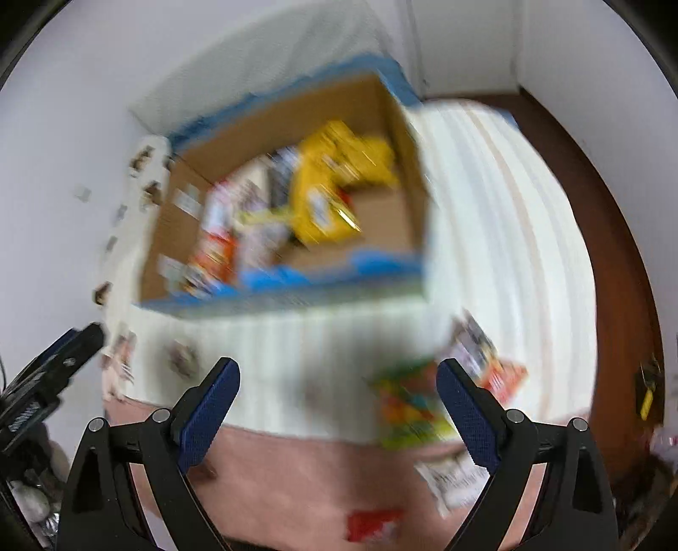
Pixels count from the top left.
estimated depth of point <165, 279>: 29 cm
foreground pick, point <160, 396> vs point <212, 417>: point <212, 417>
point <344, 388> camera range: 25 cm
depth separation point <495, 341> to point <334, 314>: 6 cm
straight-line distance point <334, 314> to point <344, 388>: 8 cm
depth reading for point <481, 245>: 23 cm
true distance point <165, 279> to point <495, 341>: 39 cm
